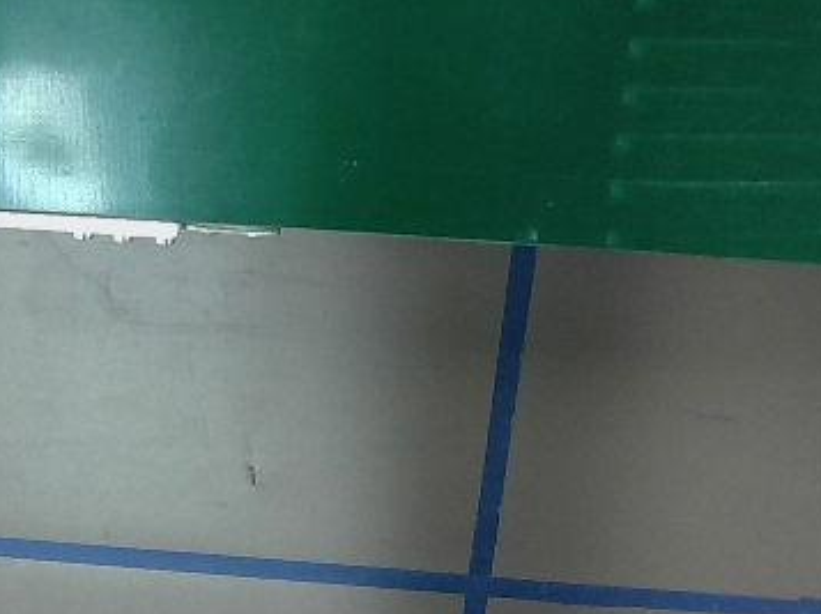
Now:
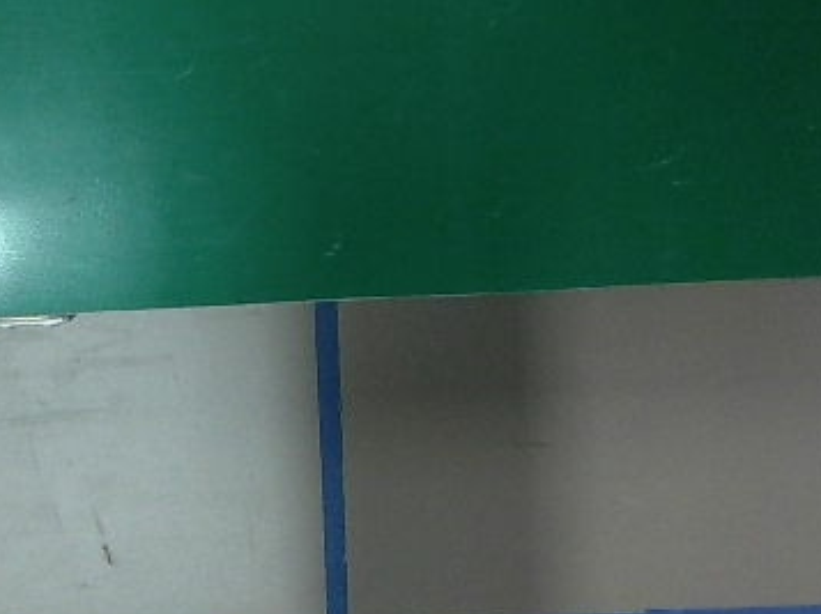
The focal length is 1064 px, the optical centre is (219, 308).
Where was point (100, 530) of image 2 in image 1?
[247, 449]
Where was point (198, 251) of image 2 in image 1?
[432, 176]
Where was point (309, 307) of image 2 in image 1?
[506, 245]
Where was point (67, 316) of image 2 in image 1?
[274, 229]
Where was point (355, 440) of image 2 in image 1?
[530, 390]
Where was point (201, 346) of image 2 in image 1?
[383, 272]
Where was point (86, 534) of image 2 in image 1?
[232, 452]
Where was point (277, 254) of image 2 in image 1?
[516, 188]
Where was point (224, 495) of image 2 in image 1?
[382, 430]
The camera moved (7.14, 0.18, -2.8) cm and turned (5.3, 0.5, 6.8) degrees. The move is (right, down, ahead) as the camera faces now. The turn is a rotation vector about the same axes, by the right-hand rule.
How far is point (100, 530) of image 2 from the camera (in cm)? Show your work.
Match in image 1: (247, 449)
Lens distortion: small
With the camera's turn undone = (247, 449) rotated by (-5.3, -0.5, -6.8) degrees = (261, 547)
Shift in x = 261 - 100 = 161 px
Pixels from centre = 261 - 219 = 42 px
Depth = (focal length * move right - pixels from centre * move ahead) / shift = (1064 * 7.14 - 42 * (-2.8)) / 161 = (7596.96 - (-117.6)) / 161 = 7714.56 / 161 = 47.9 cm
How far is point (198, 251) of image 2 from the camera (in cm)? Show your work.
Match in image 1: (432, 176)
Lens distortion: small
With the camera's turn undone = (432, 176) rotated by (-5.3, -0.5, -6.8) degrees = (410, 252)
Shift in x = 410 - 198 = 212 px
Pixels from centre = 410 - 219 = 191 px
Depth = (focal length * move right - pixels from centre * move ahead) / shift = (1064 * 7.14 - 191 * (-2.8)) / 212 = (7596.96 - (-534.8)) / 212 = 8131.76 / 212 = 38.4 cm
